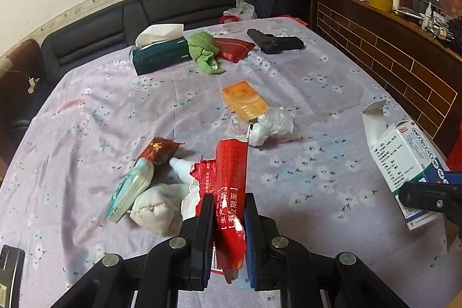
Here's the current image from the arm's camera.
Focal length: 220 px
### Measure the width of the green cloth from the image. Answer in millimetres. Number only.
69

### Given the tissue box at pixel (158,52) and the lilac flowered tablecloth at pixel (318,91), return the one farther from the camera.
tissue box

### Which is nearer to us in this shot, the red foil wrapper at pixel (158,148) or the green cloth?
red foil wrapper

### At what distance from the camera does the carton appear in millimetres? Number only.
117

